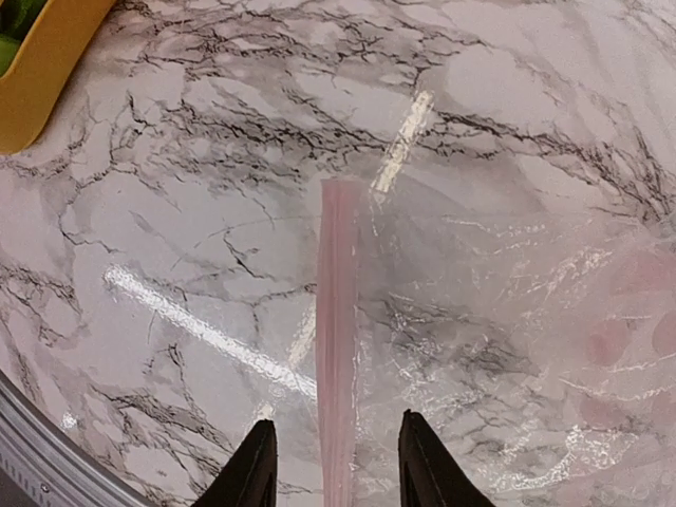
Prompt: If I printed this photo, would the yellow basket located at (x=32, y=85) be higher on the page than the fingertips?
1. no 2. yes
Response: 2. yes

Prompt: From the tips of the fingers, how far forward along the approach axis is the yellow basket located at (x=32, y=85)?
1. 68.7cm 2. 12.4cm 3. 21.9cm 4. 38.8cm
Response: 2. 12.4cm

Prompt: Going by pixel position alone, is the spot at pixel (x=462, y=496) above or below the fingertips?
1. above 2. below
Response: 2. below

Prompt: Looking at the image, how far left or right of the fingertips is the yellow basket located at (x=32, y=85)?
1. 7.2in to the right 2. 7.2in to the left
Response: 2. 7.2in to the left

